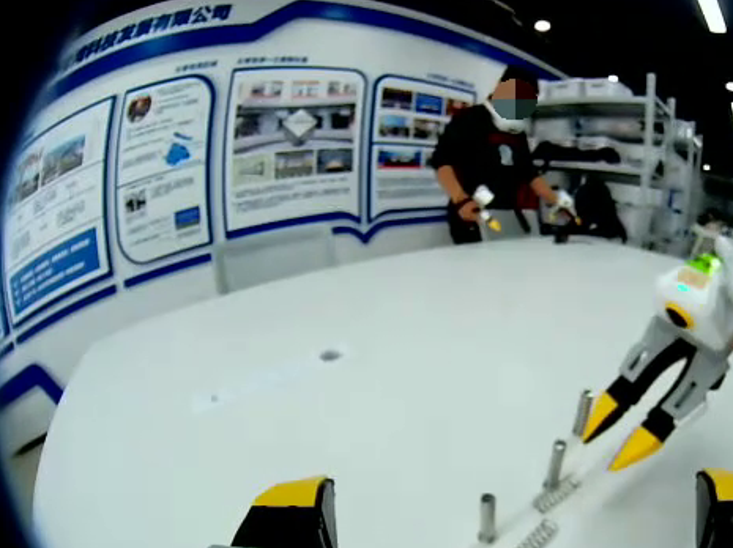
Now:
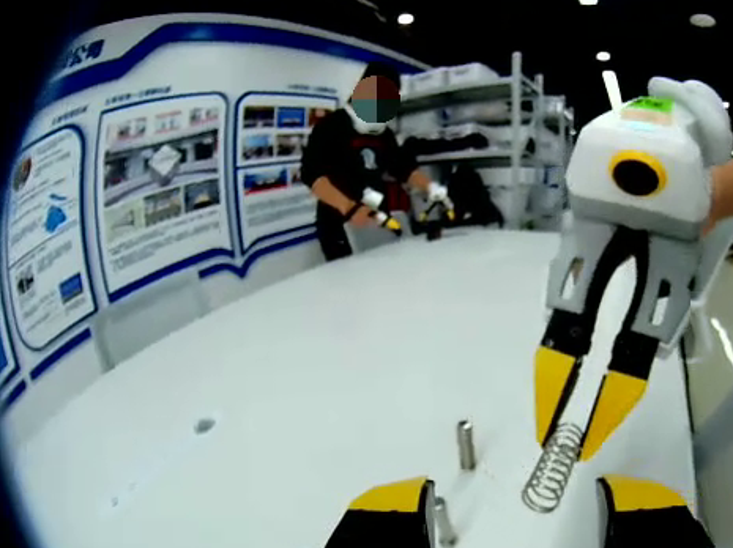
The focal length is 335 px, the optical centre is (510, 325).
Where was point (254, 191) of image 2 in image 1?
[387, 166]
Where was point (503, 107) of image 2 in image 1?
[636, 126]
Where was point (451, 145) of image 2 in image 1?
[583, 155]
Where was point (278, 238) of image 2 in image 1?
[407, 214]
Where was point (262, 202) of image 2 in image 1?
[394, 178]
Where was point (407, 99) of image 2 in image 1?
[543, 105]
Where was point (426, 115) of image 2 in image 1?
[560, 122]
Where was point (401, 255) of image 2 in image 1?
[526, 252]
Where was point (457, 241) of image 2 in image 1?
[581, 249]
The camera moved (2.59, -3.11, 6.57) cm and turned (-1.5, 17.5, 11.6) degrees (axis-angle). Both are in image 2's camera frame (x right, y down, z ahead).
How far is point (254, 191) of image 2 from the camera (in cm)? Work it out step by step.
In image 1: (387, 166)
Lens distortion: too large to triangulate
Depth by eye ≈ 161.1 cm
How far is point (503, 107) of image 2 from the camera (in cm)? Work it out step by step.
In image 1: (636, 126)
Lens distortion: too large to triangulate
Depth by eye ≈ 280.7 cm
